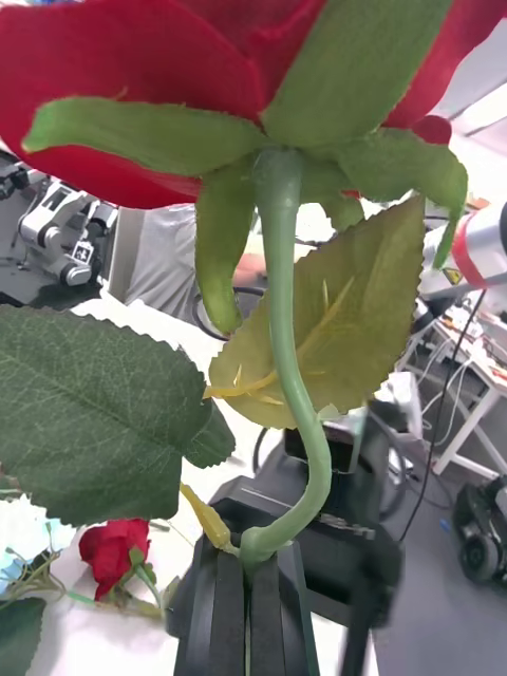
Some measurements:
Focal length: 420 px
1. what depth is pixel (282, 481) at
about 10.4 inches
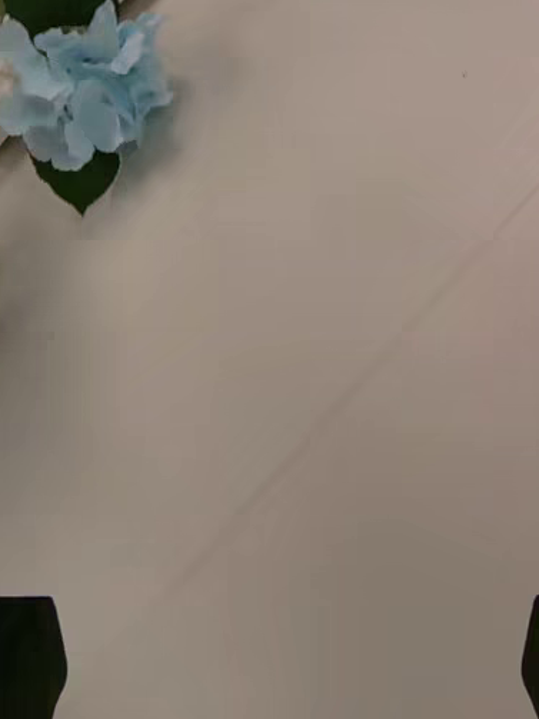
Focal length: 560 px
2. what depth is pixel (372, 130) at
about 15.4 inches
